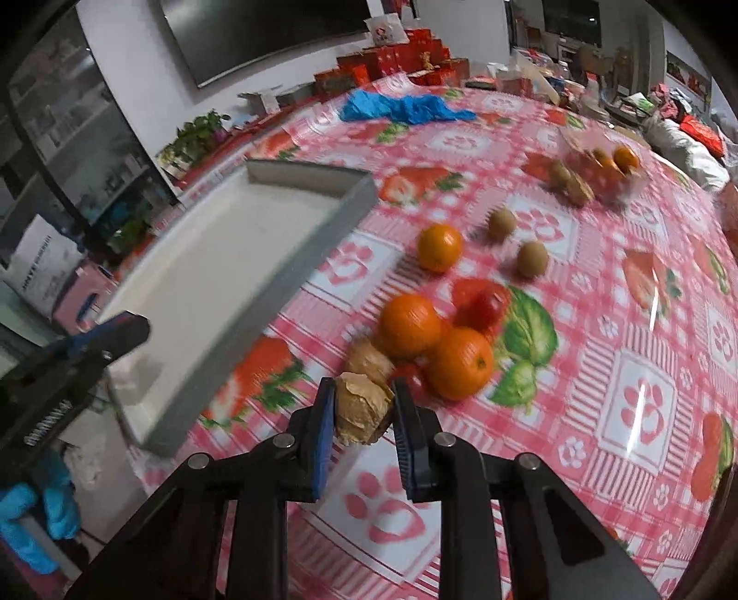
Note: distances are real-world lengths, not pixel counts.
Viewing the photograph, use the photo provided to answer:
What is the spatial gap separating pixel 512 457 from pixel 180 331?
274 mm

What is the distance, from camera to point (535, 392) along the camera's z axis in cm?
14.0

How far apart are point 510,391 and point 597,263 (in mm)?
143

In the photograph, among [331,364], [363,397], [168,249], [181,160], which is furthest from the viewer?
[181,160]

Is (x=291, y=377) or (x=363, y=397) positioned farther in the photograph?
(x=291, y=377)

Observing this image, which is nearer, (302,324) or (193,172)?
(302,324)

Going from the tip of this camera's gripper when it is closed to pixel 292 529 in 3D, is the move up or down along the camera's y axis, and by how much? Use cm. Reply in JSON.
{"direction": "down", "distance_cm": 8.7}

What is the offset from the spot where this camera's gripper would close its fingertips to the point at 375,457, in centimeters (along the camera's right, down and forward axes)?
(0.7, 4.2, 1.4)

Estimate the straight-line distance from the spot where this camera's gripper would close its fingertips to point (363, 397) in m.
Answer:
0.025

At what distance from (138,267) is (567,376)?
0.420 metres

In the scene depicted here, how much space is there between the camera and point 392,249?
8.73 inches

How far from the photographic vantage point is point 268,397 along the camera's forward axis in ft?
0.579

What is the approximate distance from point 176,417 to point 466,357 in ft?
0.605

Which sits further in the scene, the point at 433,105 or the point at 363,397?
the point at 433,105

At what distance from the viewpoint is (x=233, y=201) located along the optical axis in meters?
0.324

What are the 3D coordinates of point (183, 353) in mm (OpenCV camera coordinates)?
(-153, 32, 207)

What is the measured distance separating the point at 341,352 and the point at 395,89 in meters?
0.603

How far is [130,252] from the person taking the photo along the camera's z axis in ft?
3.613

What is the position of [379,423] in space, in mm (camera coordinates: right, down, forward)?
(7, 41, 103)

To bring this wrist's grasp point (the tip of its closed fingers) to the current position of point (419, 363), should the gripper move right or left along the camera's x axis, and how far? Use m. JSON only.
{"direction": "right", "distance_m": 0.031}

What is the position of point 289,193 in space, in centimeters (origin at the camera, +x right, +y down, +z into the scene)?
(-8.2, -14.0, 29.7)

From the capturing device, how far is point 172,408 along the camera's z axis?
14.9cm

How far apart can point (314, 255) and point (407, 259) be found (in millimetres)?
72

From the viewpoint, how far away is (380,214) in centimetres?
24.9

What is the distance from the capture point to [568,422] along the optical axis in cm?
12.4

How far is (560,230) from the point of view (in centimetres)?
19.8

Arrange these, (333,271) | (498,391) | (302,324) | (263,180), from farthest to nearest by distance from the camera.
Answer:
(263,180), (333,271), (302,324), (498,391)
